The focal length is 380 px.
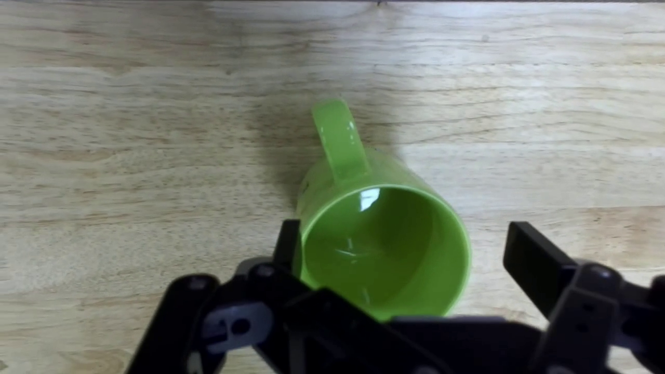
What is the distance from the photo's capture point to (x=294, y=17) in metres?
0.229

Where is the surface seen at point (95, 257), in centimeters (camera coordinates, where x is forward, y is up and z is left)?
(26.6, -4.7, 16.6)

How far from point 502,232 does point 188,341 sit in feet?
0.829

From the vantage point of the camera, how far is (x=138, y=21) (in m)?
0.223

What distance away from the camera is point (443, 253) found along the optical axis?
207 mm

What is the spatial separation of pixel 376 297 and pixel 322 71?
14.3 cm

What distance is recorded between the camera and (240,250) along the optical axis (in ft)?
0.893

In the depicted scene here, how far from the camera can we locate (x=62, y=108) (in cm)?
23.5

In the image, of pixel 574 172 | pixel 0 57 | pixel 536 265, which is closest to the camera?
pixel 536 265

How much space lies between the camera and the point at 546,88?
25.3 centimetres

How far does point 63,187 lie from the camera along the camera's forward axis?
24.9cm

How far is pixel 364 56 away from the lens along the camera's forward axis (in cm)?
23.9

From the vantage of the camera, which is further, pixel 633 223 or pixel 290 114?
pixel 633 223

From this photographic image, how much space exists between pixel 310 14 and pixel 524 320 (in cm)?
28.3

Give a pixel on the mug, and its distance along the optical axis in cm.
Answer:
[384,234], 26.8 cm

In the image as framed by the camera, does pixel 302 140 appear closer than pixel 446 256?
No

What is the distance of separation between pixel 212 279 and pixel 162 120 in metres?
0.165

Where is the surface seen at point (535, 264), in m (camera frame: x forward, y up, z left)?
(0.137, -0.027, -0.072)
